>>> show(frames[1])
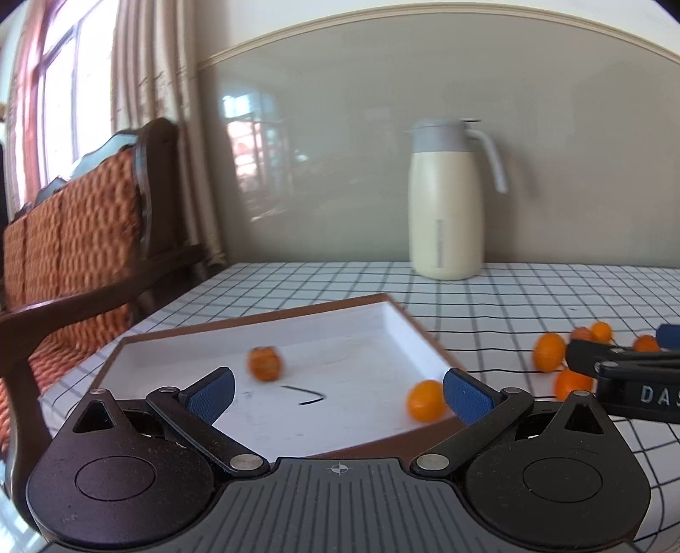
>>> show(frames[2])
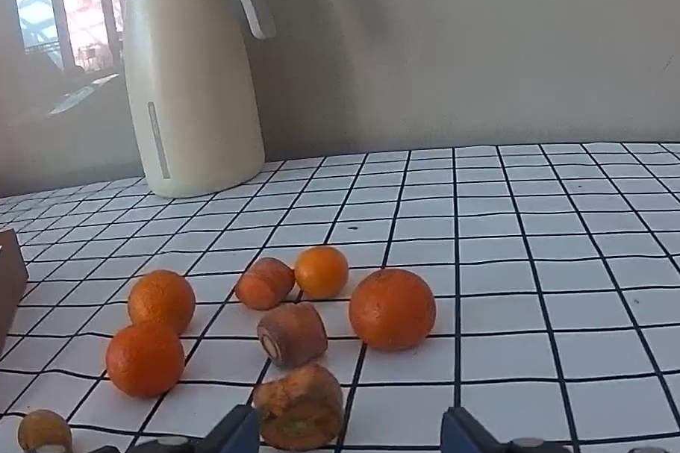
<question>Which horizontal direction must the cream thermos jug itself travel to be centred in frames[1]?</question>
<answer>left</answer>
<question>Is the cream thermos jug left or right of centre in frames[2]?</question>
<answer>left</answer>
